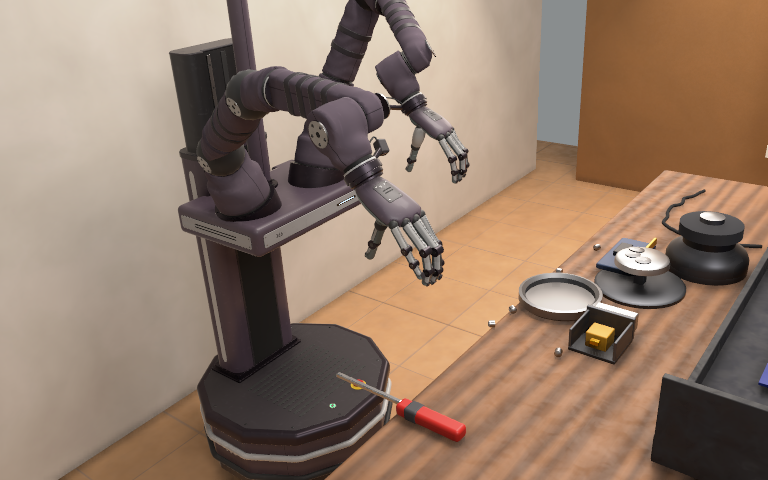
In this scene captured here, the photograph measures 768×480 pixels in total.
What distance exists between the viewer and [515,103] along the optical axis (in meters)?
4.114

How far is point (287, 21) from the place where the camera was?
2565 mm

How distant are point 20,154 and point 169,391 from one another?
3.287 ft

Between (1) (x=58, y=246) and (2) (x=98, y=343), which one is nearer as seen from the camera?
(1) (x=58, y=246)

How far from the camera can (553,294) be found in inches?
65.74

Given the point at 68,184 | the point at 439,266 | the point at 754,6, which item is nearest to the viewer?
the point at 439,266

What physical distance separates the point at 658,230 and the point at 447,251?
5.355 ft

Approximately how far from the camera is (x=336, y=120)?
1.083 metres

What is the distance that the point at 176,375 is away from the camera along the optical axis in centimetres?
251.9

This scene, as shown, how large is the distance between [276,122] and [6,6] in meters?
1.019

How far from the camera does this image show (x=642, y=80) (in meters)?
3.845

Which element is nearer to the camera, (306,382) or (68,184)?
(68,184)

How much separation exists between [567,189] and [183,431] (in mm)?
2689

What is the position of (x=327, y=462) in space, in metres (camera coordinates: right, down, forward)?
(-0.166, 0.652, 2.067)

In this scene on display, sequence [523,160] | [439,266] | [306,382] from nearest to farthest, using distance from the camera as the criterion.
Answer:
[439,266]
[306,382]
[523,160]

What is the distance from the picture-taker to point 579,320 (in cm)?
147.6

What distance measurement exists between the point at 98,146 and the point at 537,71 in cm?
289.0

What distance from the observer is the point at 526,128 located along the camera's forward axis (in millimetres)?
4300

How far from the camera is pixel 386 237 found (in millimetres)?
3371

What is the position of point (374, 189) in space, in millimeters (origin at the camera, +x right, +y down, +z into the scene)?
(-15, -78, 1096)

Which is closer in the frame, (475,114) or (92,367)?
(92,367)

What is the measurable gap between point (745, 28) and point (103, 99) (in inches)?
118.08

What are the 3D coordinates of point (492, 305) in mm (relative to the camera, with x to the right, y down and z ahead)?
(467, 282, 3037)
